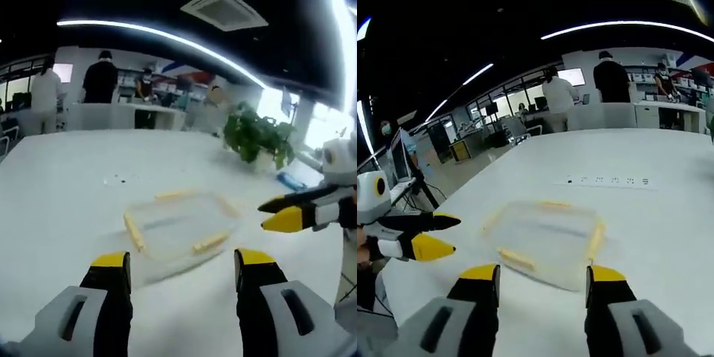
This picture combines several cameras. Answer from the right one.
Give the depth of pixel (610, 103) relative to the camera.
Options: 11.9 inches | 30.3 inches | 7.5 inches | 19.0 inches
30.3 inches
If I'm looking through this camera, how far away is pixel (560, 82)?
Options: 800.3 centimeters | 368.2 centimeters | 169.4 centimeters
169.4 centimeters
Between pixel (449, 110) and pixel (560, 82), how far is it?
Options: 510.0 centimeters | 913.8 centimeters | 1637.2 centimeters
510.0 centimeters
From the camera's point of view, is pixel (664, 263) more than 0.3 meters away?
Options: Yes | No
No
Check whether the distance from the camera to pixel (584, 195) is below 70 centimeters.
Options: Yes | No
Yes
